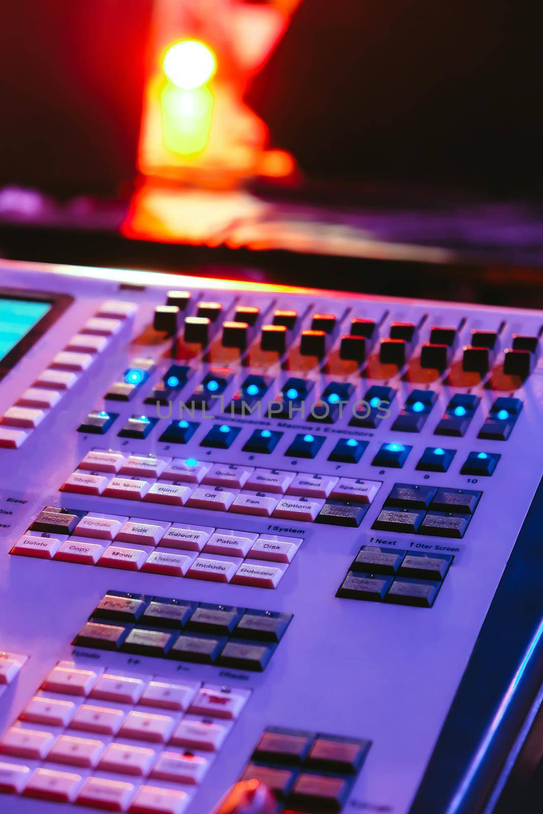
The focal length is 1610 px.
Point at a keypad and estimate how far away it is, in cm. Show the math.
Position in the image: (181, 632)
Endpoints: (82, 629), (282, 635)
Size in the image = sqrt((282 - 82)^2 + (635 - 629)^2) = 200 px
Real size ≈ 7.0 cm
Distance = focal length * real size / size in the image = 1610 * 7.0 / 200 = 56.4 cm
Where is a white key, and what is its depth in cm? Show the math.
Position in the image: (168, 695)
Endpoints: (141, 697), (194, 694)
Size in the image = sqrt((194 - 141)^2 + (697 - 694)^2) = 53 px
Real size ≈ 1.8 cm
Distance = focal length * real size / size in the image = 1610 * 1.8 / 53 = 54.7 cm
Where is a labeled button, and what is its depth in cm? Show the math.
Position in the image: (365, 586)
Endpoints: (339, 588), (391, 584)
Size in the image = sqrt((391 - 339)^2 + (588 - 584)^2) = 52 px
Real size ≈ 1.8 cm
Distance = focal length * real size / size in the image = 1610 * 1.8 / 52 = 55.7 cm
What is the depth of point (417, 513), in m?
0.597
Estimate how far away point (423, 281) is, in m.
0.806
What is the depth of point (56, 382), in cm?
69.1
